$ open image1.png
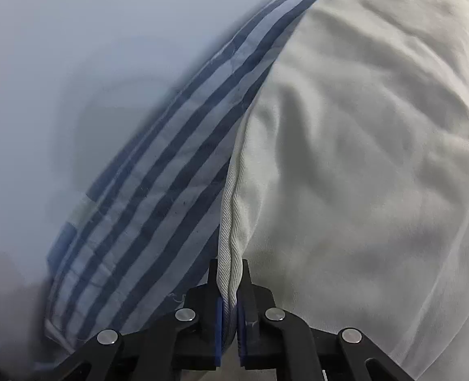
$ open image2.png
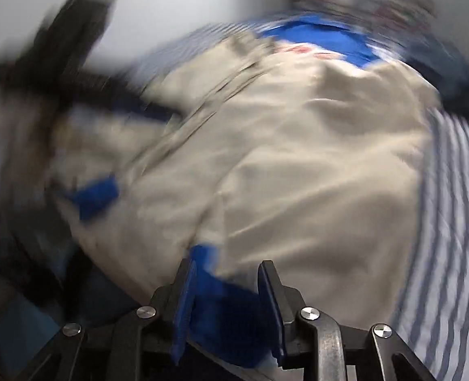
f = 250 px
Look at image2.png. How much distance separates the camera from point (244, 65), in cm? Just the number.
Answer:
42.0
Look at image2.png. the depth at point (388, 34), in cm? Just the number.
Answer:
76.9
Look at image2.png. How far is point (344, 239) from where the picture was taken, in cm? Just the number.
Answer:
19.0
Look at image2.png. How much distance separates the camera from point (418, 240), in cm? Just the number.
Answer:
18.2
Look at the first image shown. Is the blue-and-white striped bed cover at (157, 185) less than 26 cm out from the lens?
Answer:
yep
